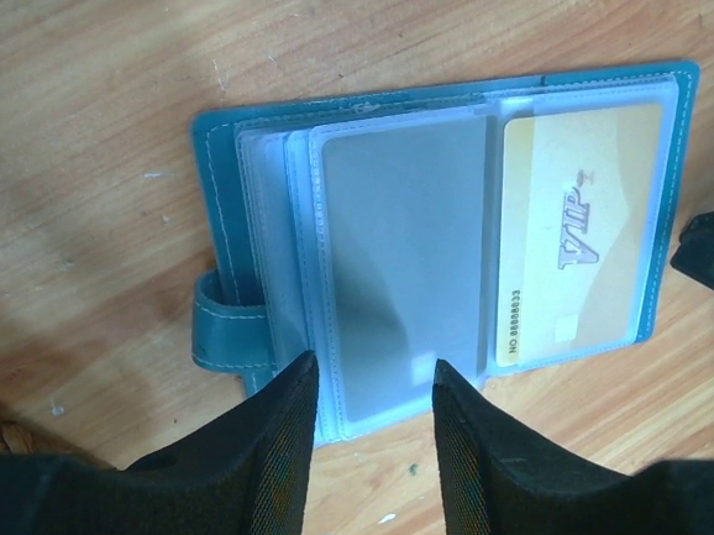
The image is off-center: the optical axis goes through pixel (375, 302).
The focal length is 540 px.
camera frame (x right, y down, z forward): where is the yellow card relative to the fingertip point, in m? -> (0.064, -0.064, 0.014)
